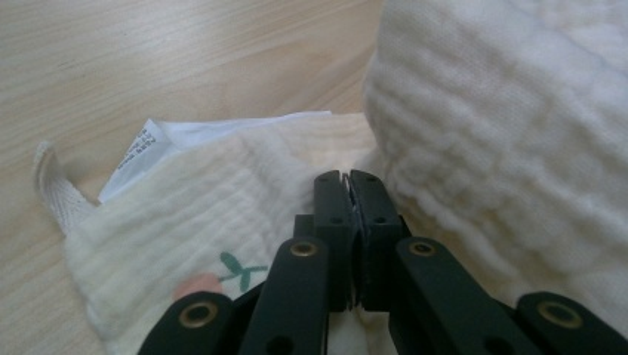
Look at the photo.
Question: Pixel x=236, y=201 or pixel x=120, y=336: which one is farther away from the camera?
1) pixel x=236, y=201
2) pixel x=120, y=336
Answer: 1)

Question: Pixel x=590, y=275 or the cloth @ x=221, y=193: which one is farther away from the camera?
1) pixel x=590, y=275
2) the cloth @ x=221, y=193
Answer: 2)

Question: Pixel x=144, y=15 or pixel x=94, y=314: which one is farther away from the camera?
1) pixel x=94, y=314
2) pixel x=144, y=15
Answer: 2)

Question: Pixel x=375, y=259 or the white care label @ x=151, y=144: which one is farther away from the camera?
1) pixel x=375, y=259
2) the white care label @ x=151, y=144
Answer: 2)

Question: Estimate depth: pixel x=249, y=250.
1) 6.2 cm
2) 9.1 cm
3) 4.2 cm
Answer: 2)

